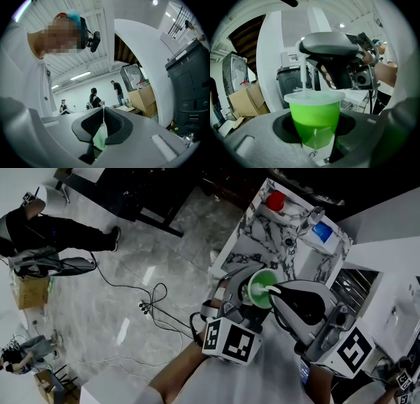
Query: Could you estimate how far pixel 359,72 is from the camera?
Result: 7.8 cm
Query: Say the depth of pixel 276,73.
Result: 94.3 cm
Query: Report the point-to-point distance between pixel 359,72 and pixel 276,73.
Result: 131.4 cm
Query: Need the closer of pixel 288,40 and pixel 273,62 to the camera.
Result: pixel 273,62
Query: Is pixel 275,46 less than 200 cm from the camera?
Result: yes
Query: From the camera, how far is pixel 341,41?
Result: 4.6 cm
Query: depth from camera for pixel 280,59
Result: 147.0 cm
